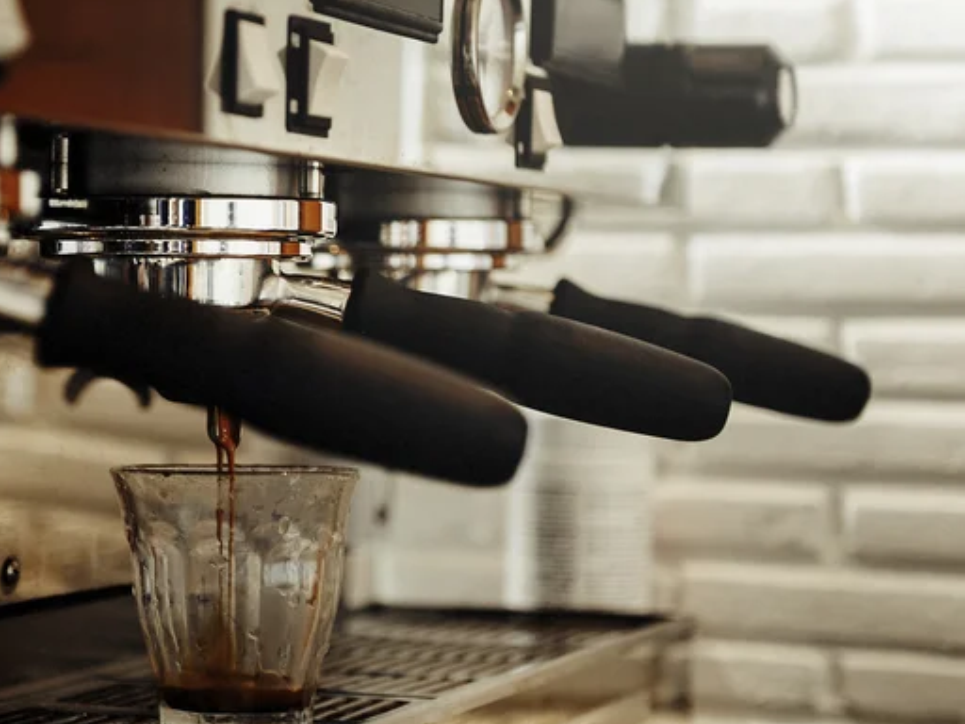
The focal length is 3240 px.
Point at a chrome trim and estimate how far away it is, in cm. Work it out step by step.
Pixel: (191, 215)
Endpoints: (44, 219), (334, 215)
Span in pixels = sqrt((334 - 44)**2 + (219 - 215)**2) = 290 px
Actual span ~ 9.1 cm
Depth = focal length * actual span / span in pixels = 3240 * 9.1 / 290 = 101.7 cm
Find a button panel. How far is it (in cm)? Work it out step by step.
Pixel: (311, 76)
Endpoints: (311, 134), (313, 19)
Span in pixels = sqrt((313 - 311)**2 + (134 - 19)**2) = 115 px
Actual span ~ 3.6 cm
Depth = focal length * actual span / span in pixels = 3240 * 3.6 / 115 = 101.4 cm
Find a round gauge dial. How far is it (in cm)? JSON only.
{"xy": [489, 48], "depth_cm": 115.4}
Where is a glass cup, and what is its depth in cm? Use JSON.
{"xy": [236, 589], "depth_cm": 108.6}
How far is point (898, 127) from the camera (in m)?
1.55
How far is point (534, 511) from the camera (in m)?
1.48
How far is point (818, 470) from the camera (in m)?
1.56
